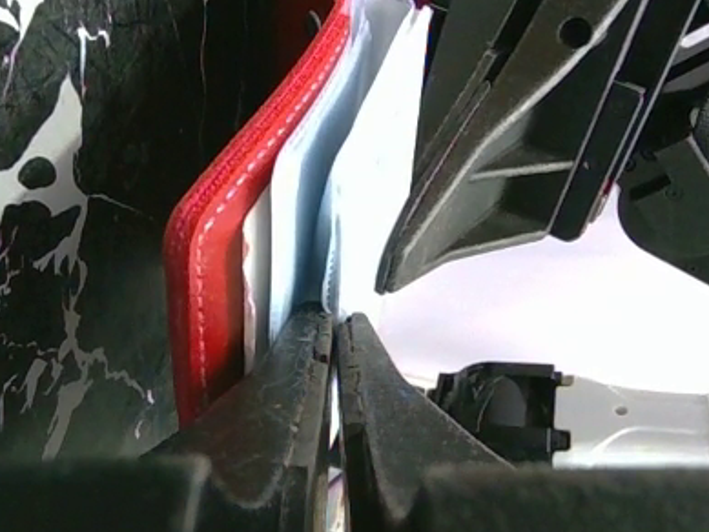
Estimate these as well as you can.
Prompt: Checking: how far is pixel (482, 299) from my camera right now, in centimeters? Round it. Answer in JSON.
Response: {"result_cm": 79}

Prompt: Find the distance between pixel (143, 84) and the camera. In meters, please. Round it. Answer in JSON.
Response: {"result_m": 0.14}

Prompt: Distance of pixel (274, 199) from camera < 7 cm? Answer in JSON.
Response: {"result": false}

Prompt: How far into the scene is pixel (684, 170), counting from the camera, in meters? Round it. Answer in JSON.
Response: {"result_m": 0.30}

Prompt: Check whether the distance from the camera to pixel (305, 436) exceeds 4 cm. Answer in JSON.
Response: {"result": true}

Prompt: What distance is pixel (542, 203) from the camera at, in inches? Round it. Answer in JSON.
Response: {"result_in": 9}

